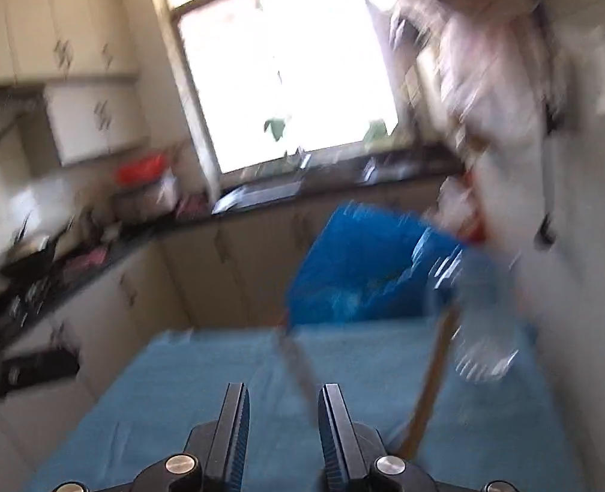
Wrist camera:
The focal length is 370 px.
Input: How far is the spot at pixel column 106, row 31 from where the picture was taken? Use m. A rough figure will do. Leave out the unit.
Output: 1.69
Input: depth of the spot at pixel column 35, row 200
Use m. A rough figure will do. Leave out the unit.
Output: 1.56
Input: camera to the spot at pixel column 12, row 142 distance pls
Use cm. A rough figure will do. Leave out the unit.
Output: 142
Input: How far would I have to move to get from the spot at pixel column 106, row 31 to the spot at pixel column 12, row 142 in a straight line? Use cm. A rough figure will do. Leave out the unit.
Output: 84
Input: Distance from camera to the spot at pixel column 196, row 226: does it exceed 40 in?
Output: yep
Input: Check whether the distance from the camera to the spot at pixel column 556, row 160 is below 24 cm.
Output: nope
